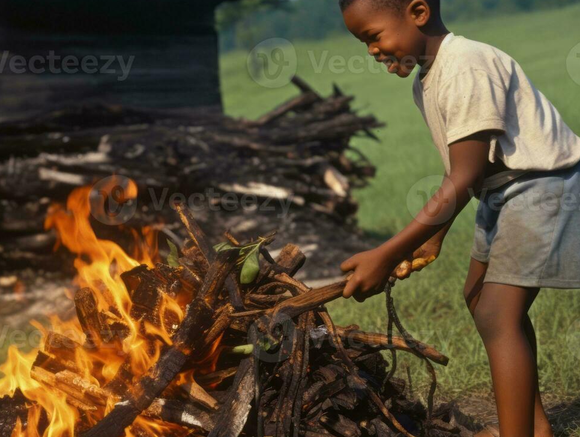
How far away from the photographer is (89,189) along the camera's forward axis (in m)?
8.31

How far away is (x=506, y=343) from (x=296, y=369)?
2.64 feet

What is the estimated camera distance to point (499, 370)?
9.76ft

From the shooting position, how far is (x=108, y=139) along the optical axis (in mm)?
8670

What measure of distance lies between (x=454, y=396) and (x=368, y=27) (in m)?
2.35

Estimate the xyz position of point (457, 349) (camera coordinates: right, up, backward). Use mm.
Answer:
(1084, -848, -5099)

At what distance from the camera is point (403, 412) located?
349cm

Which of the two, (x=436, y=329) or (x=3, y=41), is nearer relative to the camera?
(x=436, y=329)

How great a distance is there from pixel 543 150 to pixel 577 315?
2.61 metres

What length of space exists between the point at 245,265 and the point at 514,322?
1.09 metres

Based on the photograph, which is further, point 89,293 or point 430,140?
point 430,140

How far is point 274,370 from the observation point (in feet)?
10.0

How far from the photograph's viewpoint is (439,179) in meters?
16.4

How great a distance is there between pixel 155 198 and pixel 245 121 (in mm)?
2209

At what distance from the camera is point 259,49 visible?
55.6 m

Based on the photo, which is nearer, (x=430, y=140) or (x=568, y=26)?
(x=430, y=140)

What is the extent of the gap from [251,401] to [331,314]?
3.41 m

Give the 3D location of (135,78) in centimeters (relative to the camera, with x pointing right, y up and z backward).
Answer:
(-206, 186, -1034)

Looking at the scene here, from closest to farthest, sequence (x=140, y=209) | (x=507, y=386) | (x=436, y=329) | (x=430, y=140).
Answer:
(x=507, y=386) < (x=436, y=329) < (x=140, y=209) < (x=430, y=140)

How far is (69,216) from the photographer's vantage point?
334 inches

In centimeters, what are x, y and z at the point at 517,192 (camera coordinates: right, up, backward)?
(90, 10, -313)

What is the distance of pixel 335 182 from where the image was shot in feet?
32.2

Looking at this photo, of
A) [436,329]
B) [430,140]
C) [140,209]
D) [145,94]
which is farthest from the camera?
[430,140]
